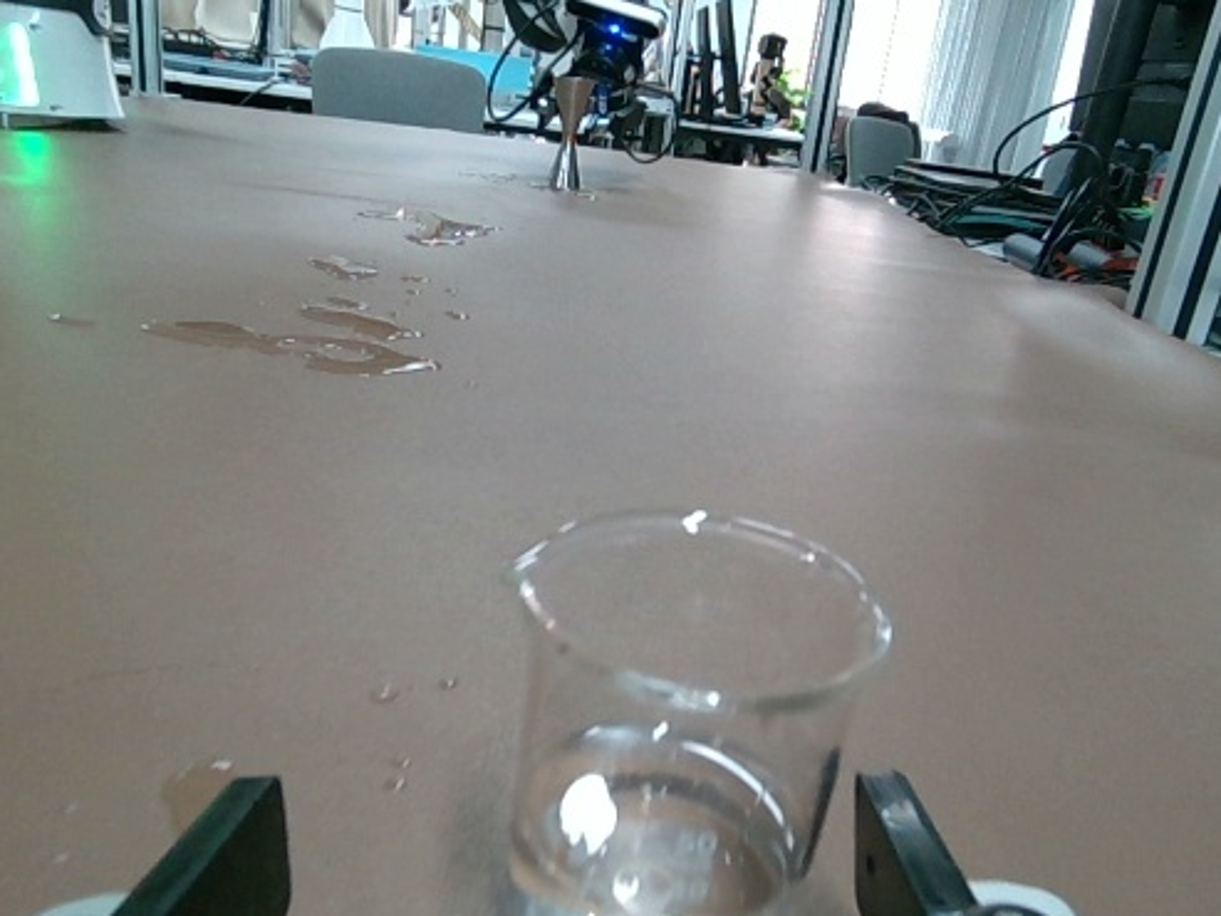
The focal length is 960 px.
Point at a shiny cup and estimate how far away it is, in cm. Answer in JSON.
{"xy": [702, 644], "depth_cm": 22.8}
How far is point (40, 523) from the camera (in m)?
0.243
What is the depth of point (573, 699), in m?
0.197
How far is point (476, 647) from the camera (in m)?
0.216
